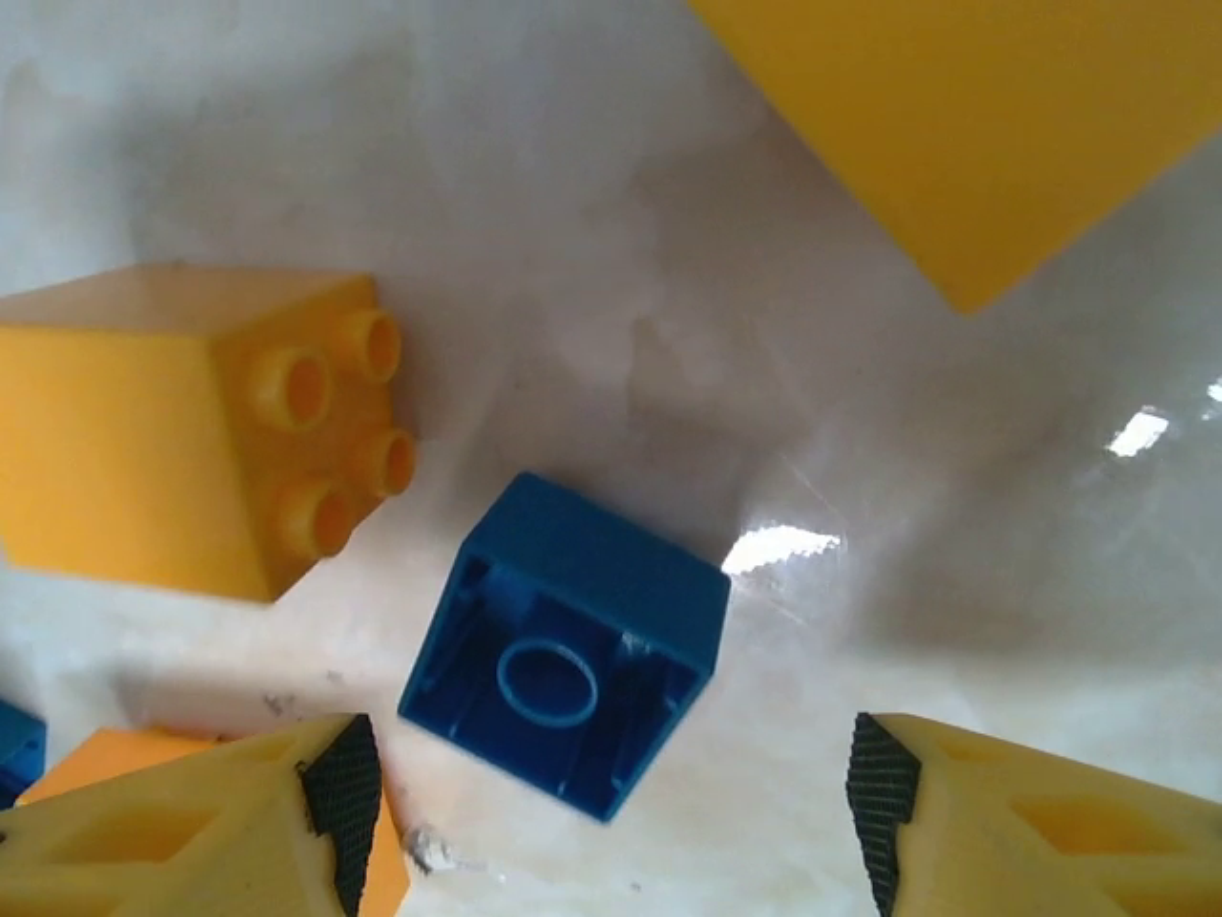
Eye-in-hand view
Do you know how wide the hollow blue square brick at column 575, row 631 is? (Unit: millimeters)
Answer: 31 mm
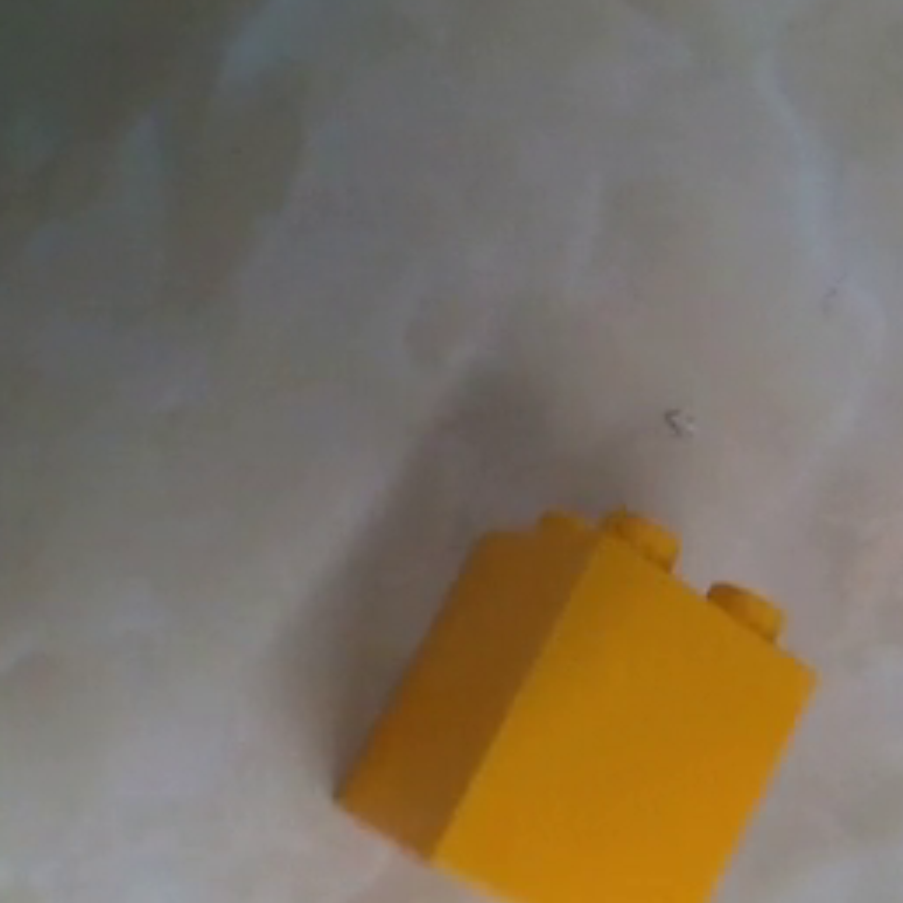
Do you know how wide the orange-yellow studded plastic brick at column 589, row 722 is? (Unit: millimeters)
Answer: 42 mm
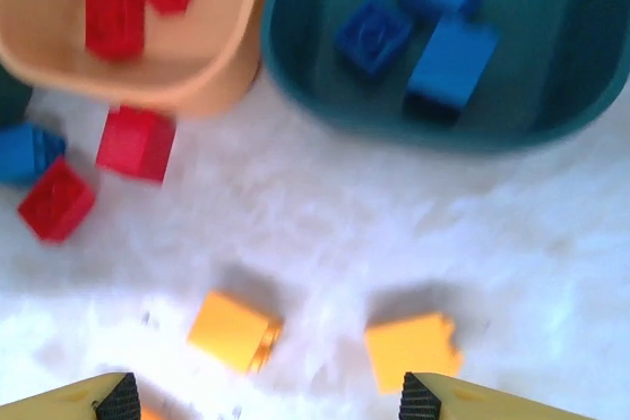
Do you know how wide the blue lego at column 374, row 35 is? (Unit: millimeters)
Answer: 37 mm
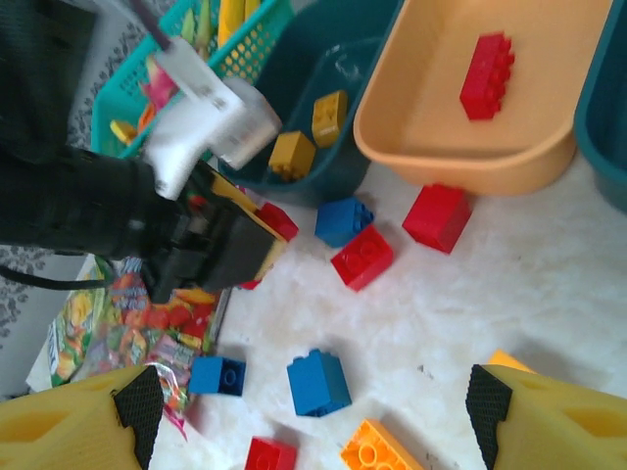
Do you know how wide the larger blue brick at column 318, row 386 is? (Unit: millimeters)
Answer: 42 mm
